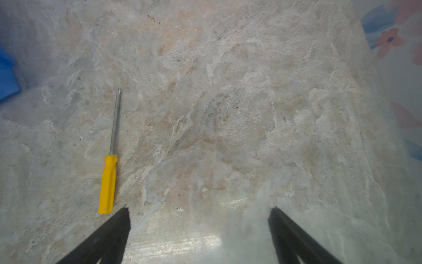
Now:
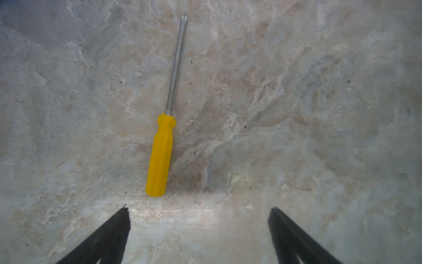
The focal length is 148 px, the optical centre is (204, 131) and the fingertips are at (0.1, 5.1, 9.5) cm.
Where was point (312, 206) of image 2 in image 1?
[228, 200]
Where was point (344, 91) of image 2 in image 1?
[235, 114]
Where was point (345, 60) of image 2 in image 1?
[232, 94]
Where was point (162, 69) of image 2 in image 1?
[107, 125]
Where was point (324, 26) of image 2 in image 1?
[213, 76]
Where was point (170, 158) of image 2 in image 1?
[115, 185]
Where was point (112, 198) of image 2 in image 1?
[77, 222]
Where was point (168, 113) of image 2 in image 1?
[111, 154]
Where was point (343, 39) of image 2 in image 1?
[228, 82]
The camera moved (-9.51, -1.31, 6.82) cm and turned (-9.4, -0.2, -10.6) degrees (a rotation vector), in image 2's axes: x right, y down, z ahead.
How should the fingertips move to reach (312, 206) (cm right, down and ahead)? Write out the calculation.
Same point in image 1: (228, 200)
Lens distortion: small
With the camera's turn undone = (228, 200) rotated by (9.4, 0.2, 10.6) degrees = (217, 175)
Shift in x = 217 - 312 = -95 px
Pixels from centre = 217 - 204 = 13 px
Depth = (focal length × move right - pixels from centre × move ahead) / shift = (148 × (-9.51) - 13 × 6.82) / (-95) = (-1407.48 - 88.66) / (-95) = -1496.14 / (-95) = 15.7 cm
Right of the camera ≈ 11.5 cm
Down from the camera ≈ 7.5 cm
From the fingertips = (right, down, depth) - fingertips = (11.5, 7.5, 15.7) - (0.1, 5.1, 9.5) = (11.4, 2.4, 6.2) cm
Would the fingertips close on that exact spot? no
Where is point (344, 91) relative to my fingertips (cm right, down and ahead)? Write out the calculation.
Same point in image 1: (235, 114)
Lens distortion: small
With the camera's turn undone = (235, 114) rotated by (9.4, 0.2, 10.6) degrees = (241, 95)
Shift in x = 241 - 344 = -103 px
Pixels from centre = 241 - 204 = 37 px
Depth = (focal length × move right - pixels from centre × move ahead) / shift = (148 × (-9.51) - 37 × 6.82) / (-103) = (-1407.48 - 252.34) / (-103) = -1659.82 / (-103) = 16.1 cm
Right of the camera ≈ 15.4 cm
Down from the camera ≈ -4.1 cm
From the fingertips = (right, down, depth) - fingertips = (15.4, -4.1, 16.1) - (0.1, 5.1, 9.5) = (15.3, -9.2, 6.6) cm
Would the fingertips close on that exact spot? no
